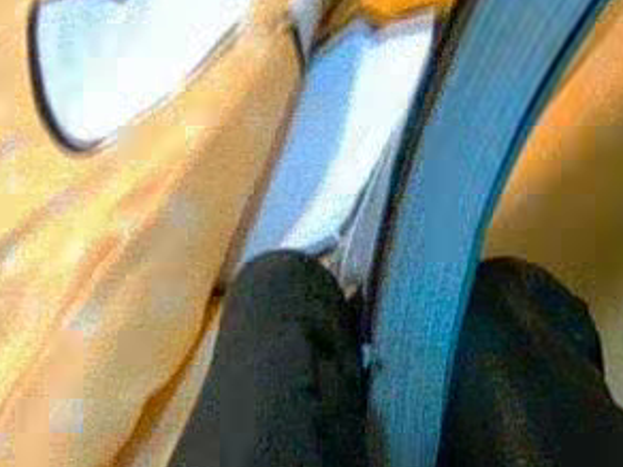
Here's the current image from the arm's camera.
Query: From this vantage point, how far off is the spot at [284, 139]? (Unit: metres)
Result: Roughly 0.300m.
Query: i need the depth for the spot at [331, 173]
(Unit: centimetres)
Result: The camera is 27.1cm from the spot at [331, 173].
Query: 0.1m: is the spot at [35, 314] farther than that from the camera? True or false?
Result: True
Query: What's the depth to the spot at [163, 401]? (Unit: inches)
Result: Its depth is about 10.6in.
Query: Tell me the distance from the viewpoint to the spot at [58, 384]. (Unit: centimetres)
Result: It's roughly 25.9cm from the lens.
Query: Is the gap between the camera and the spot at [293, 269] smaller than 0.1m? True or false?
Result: True
